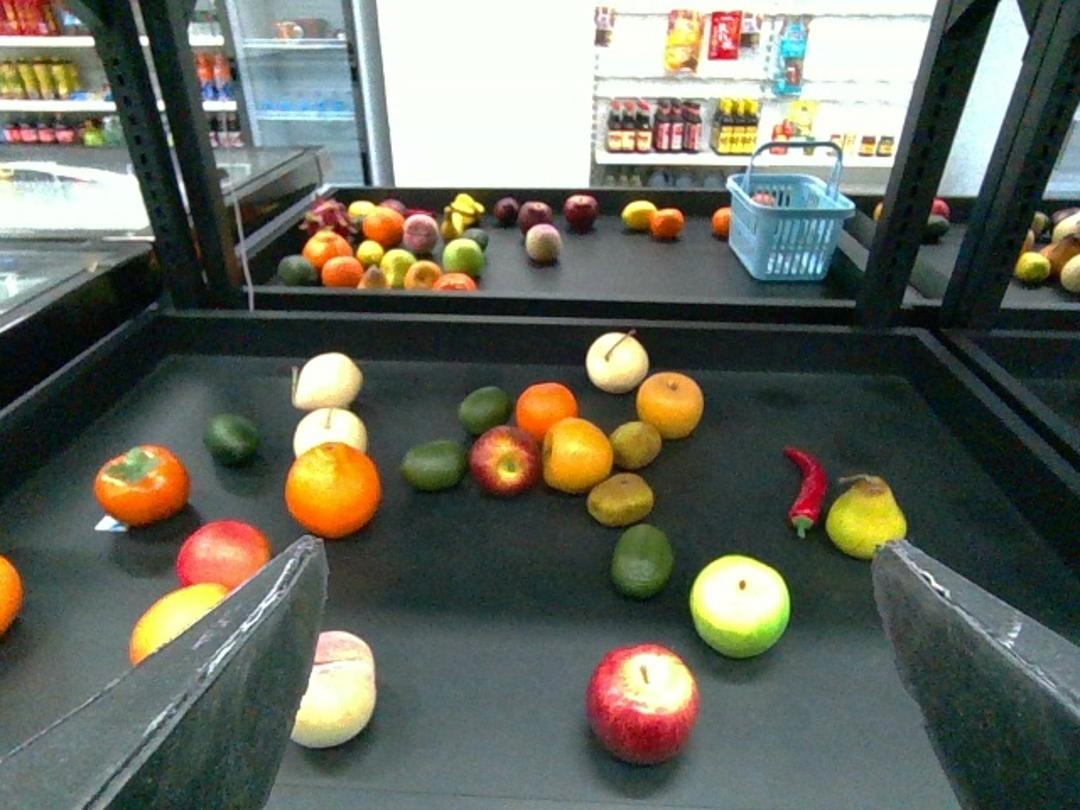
breadth of the red apple @ 642,699: 7.9 centimetres.
the green apple @ 741,604 est. width: 8.6 centimetres.
farther one between the yellow pear and the red apple @ 642,699: The yellow pear.
greater camera distance (the green apple @ 741,604, the red chili): The red chili.
